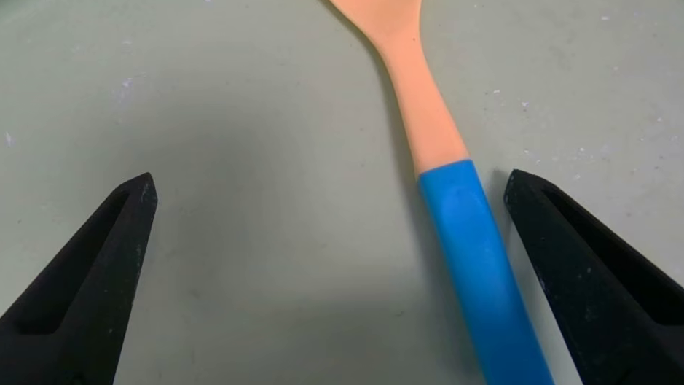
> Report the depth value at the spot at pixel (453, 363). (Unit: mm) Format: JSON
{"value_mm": 127}
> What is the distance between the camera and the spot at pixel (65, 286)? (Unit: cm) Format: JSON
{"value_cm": 7.9}
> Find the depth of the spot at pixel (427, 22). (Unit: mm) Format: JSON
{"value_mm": 143}
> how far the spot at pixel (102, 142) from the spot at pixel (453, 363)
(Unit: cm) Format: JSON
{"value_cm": 12.6}
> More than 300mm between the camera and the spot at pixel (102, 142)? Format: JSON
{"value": false}
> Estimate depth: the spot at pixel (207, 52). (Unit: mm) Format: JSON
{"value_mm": 148}
